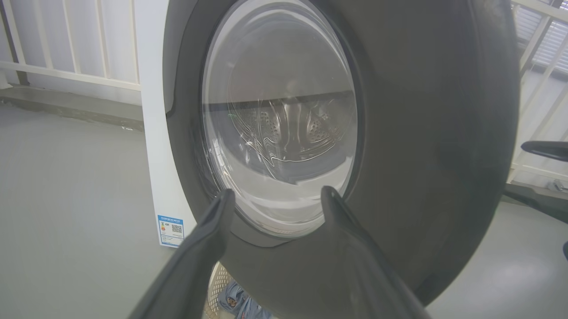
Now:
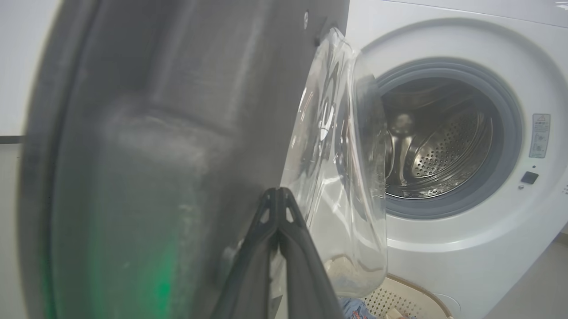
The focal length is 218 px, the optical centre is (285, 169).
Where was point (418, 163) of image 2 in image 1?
[308, 127]
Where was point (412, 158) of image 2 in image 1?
[303, 124]
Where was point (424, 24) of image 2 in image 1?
out of view
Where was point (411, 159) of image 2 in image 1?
[302, 124]
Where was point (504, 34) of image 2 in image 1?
out of view
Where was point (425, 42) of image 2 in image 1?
out of view
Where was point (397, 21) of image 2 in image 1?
out of view
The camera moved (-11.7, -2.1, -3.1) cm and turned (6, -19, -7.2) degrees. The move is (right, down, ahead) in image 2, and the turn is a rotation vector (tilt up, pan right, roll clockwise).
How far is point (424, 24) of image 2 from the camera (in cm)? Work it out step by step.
In image 1: out of view, so can't triangulate
Estimated depth ≈ 38.1 cm
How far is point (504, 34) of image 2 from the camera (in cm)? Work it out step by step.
In image 1: out of view, so can't triangulate
Estimated depth ≈ 34.4 cm
